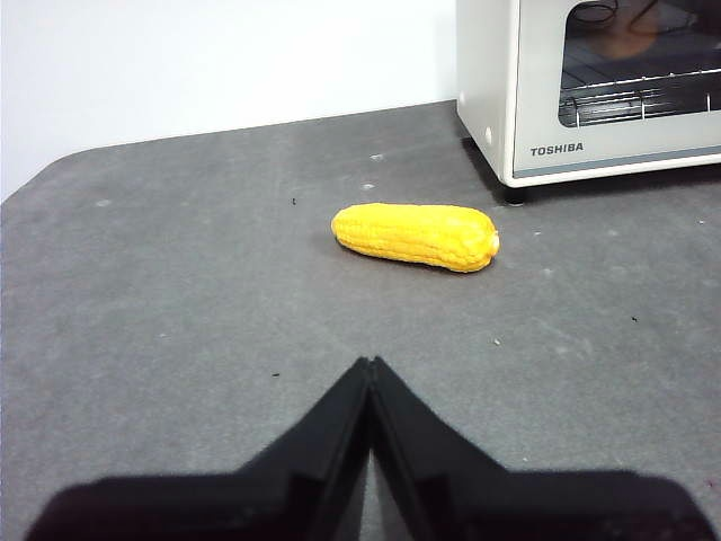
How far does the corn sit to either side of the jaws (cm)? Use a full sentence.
The sideways correction needed to align the end effector with the corn is 3.2cm to the right.
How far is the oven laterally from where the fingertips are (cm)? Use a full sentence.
The left/right gap between the gripper fingers and the oven measures 17.4cm to the right.
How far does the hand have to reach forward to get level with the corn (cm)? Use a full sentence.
The corn lies ahead of the gripper tips, along the gripper axis, by 24.8cm.
